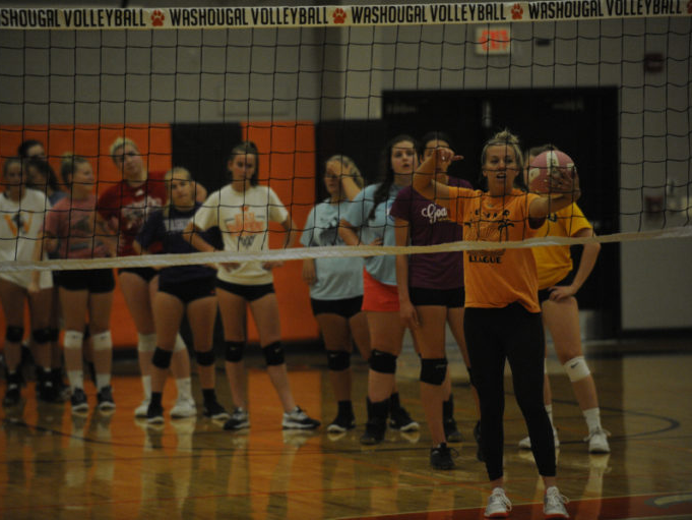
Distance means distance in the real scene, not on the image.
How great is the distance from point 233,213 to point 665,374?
20.3ft

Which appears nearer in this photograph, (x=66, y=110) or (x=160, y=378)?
(x=160, y=378)

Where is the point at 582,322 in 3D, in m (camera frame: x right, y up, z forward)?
(2.86, -0.75, 25.09)

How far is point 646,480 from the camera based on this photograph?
389 inches

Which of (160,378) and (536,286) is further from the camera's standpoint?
(160,378)

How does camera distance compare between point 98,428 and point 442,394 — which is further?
point 98,428

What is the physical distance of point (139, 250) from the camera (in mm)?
14063

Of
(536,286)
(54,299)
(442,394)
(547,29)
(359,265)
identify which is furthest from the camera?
(547,29)

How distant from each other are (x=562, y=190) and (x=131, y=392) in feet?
33.7

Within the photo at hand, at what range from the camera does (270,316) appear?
1339cm

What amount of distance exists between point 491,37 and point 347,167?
10734mm

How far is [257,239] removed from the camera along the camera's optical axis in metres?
14.0

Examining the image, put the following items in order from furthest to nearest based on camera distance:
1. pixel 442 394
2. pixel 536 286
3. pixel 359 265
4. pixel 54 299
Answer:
pixel 54 299
pixel 359 265
pixel 442 394
pixel 536 286

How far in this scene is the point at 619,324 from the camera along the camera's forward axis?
2495 centimetres

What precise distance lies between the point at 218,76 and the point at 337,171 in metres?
10.9

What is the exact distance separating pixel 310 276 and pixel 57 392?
177 inches

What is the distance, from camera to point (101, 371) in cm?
1577

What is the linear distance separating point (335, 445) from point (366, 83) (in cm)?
1085

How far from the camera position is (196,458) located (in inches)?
458

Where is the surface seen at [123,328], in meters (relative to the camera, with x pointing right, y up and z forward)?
(-2.49, -0.76, 23.24)

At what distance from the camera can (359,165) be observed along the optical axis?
876 inches

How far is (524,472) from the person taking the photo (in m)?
10.4

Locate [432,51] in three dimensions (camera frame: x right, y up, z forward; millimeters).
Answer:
(969, 2336, 23302)
